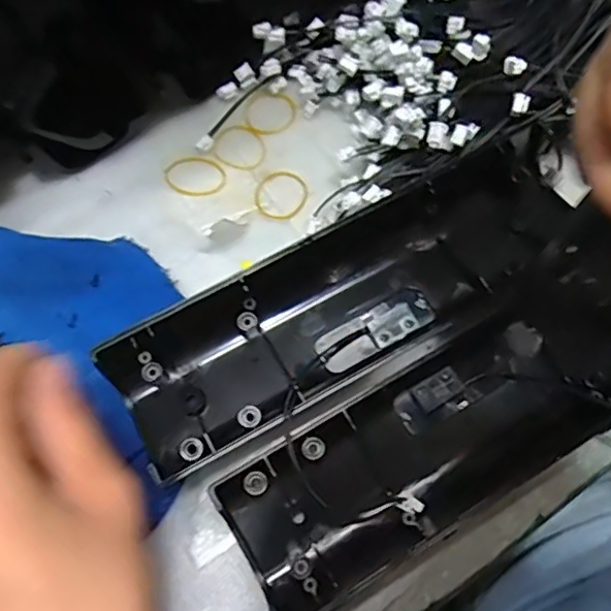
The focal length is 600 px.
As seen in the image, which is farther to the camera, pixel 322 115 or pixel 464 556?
pixel 322 115

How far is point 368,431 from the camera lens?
0.934 ft

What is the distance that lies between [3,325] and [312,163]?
0.185m

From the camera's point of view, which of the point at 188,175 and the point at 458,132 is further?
the point at 188,175

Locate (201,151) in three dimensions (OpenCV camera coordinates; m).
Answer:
(-0.059, -0.087, 0.341)

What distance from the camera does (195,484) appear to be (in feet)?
0.918

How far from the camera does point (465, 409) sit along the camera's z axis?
292 mm

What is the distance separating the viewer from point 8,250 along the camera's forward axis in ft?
0.992

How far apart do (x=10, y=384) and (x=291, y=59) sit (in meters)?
0.253

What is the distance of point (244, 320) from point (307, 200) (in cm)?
8.7

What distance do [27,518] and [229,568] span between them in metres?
0.124

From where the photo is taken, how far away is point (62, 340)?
0.302 meters

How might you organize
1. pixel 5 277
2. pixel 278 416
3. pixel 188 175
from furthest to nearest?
pixel 188 175 → pixel 5 277 → pixel 278 416

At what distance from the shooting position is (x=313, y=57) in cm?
35.0

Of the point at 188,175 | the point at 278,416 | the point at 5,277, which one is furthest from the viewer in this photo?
the point at 188,175

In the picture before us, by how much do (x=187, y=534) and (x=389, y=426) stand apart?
0.105m

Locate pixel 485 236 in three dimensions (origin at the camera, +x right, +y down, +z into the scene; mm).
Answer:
(94, -36, 312)

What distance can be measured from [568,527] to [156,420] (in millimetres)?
352

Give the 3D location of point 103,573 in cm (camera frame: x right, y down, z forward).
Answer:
(-6.0, 8.0, 17.9)

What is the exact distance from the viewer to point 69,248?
30.5 centimetres

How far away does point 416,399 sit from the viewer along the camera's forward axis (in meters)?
0.290

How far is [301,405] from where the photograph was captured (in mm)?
275

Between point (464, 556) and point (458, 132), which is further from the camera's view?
point (458, 132)
